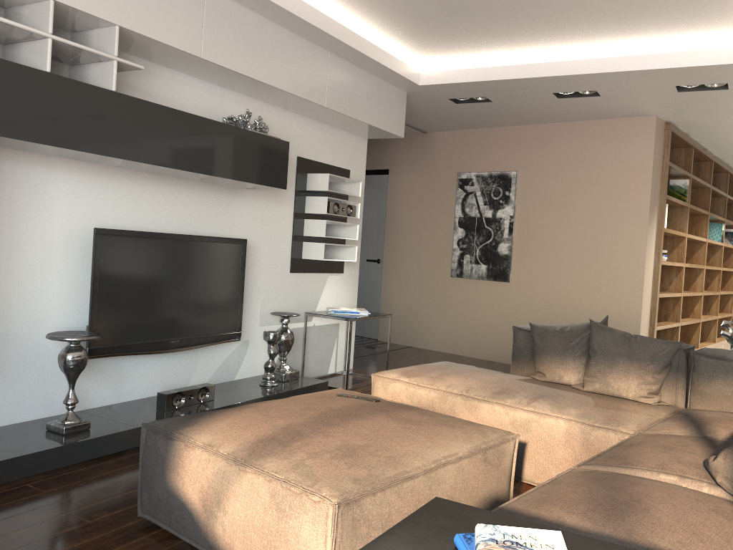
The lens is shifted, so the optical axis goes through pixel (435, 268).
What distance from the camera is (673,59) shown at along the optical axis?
438cm

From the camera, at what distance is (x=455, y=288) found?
703 centimetres

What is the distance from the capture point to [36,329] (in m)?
3.20

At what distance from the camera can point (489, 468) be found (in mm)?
2389

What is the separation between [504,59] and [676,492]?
3.97m

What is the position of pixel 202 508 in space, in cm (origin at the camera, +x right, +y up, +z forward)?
(-77, -79, 209)

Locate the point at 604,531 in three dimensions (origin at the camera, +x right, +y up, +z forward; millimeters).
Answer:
(418, -652, 1562)

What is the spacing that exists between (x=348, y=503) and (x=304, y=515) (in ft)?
0.45

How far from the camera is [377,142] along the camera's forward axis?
7.77 meters

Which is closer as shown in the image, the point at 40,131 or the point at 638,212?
the point at 40,131

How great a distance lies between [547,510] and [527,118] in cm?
505

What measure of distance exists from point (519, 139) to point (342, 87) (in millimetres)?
2460

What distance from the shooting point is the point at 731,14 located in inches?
153

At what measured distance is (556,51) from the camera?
15.6 ft

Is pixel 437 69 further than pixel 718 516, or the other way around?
pixel 437 69

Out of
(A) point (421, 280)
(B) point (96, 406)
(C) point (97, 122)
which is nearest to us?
(C) point (97, 122)

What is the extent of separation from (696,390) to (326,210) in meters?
2.94

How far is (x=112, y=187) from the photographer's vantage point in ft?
11.5

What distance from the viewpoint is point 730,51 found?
13.8ft

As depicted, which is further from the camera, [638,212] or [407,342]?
[407,342]

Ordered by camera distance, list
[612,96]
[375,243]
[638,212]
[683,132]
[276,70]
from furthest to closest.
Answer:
[375,243] > [683,132] > [638,212] > [612,96] > [276,70]

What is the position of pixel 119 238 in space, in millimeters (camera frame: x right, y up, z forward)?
(-1719, 166, 3421)

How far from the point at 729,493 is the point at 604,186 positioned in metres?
4.46
